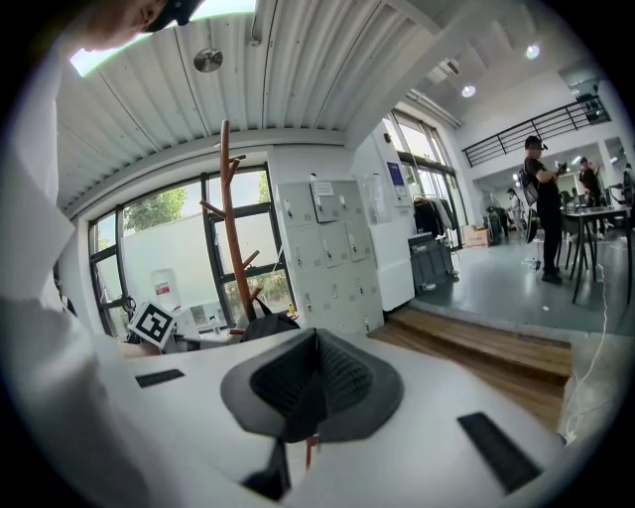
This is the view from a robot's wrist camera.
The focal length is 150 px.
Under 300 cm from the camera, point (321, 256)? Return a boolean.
true

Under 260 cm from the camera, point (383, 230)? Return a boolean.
true

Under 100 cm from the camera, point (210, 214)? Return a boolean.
false

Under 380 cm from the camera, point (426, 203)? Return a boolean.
true

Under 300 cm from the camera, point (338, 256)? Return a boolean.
true

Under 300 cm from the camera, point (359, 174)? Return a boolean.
true

